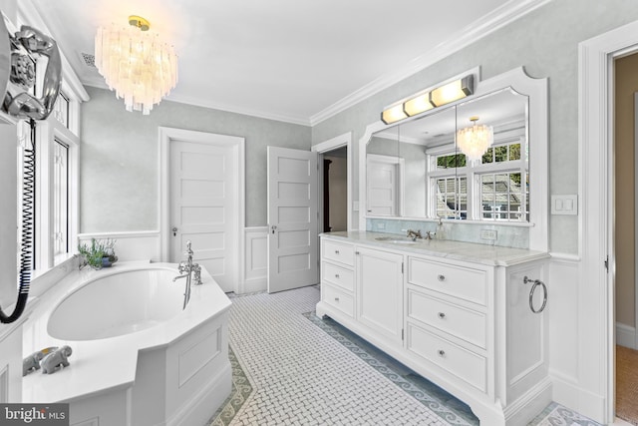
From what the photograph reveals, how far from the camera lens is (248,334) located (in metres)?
2.64

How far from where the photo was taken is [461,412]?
166 cm

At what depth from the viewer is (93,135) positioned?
304 cm

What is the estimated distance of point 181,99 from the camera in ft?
11.4

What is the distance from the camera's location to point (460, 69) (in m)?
2.29

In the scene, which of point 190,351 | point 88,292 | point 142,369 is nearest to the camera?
point 142,369

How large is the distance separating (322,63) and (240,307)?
2747 mm

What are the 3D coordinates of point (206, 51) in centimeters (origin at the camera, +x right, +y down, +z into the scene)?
(-96, -138, 249)

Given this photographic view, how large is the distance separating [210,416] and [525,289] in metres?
1.89

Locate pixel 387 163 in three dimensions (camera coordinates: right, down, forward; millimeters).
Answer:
(707, -516, 3010)

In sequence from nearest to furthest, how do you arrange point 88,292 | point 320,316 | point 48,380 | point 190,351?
point 48,380, point 190,351, point 88,292, point 320,316

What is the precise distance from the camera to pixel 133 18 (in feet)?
6.59

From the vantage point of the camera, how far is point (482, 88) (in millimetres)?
2125

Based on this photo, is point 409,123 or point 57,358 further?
point 409,123

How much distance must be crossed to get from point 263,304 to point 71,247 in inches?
81.2

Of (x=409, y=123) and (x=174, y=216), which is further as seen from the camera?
(x=174, y=216)

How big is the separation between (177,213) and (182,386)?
250 cm

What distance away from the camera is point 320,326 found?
9.23ft

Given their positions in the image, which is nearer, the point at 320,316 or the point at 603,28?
the point at 603,28

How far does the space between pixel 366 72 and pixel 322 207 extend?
2.06 m

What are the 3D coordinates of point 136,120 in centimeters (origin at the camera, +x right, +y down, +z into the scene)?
(-204, -103, 324)

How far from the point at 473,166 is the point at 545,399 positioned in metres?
1.54

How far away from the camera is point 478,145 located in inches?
85.0
